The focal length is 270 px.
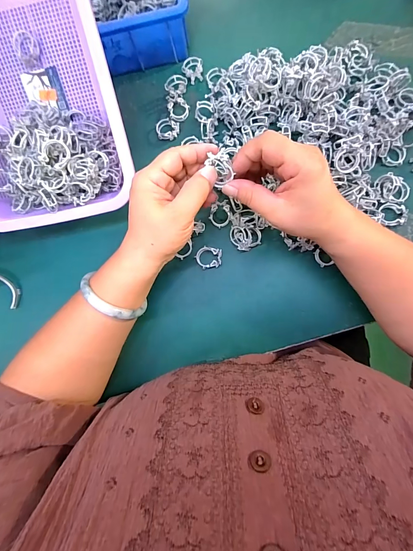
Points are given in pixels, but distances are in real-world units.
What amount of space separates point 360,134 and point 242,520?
0.345 meters

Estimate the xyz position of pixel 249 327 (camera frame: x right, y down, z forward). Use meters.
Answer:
(0.050, 0.058, 0.313)

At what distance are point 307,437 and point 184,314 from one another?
17.3 centimetres

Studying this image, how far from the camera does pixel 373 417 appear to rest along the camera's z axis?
0.649 feet

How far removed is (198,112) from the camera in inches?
12.74

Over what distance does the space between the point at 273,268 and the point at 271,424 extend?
16.6 centimetres

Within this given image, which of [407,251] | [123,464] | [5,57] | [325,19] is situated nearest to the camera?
[123,464]

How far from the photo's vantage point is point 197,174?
22.3cm

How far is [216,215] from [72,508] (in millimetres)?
280

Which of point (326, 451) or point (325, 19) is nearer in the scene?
point (326, 451)

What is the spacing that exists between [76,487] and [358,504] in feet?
0.561

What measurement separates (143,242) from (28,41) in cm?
27.9

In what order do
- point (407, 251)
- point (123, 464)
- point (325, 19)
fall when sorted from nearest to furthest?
point (123, 464), point (407, 251), point (325, 19)

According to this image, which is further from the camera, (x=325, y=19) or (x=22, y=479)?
(x=325, y=19)

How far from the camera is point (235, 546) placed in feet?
0.494

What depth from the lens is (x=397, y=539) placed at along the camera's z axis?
149mm

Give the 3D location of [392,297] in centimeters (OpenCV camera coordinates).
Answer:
(17.3, 1.9, 24.7)

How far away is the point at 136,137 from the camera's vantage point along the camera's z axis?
1.125ft

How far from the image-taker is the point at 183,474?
0.573 ft

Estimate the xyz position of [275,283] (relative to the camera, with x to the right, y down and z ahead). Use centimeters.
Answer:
(8.1, 0.8, 31.6)

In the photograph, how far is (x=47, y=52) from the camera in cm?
28.9

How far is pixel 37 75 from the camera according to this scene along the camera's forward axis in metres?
0.296

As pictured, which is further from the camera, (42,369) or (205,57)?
(205,57)
